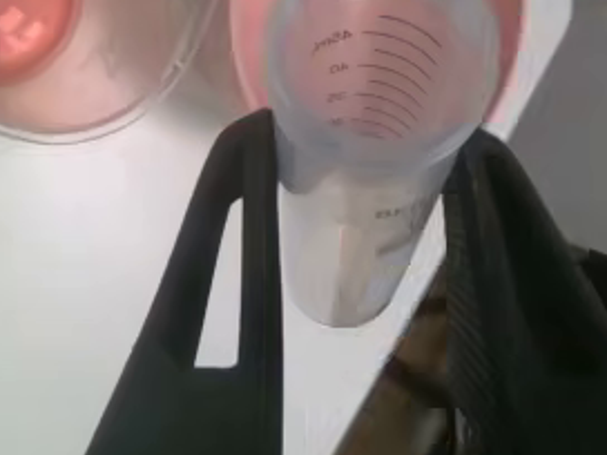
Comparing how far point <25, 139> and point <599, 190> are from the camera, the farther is point <599, 190>.
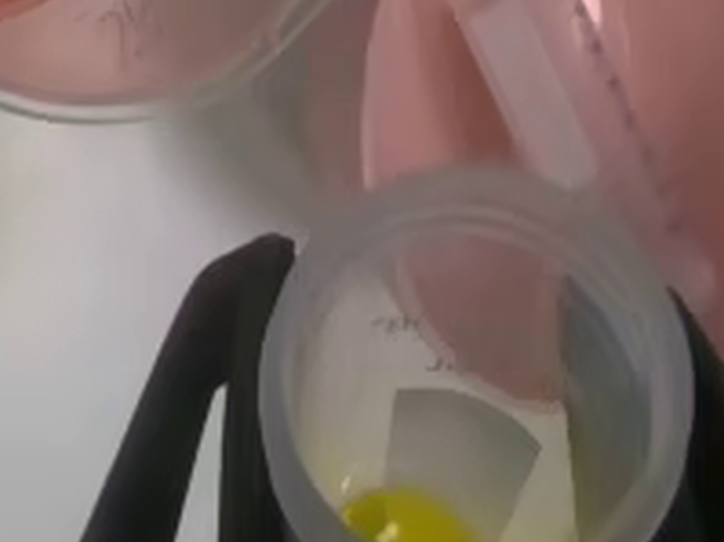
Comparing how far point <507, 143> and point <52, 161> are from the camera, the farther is point <507, 143>.
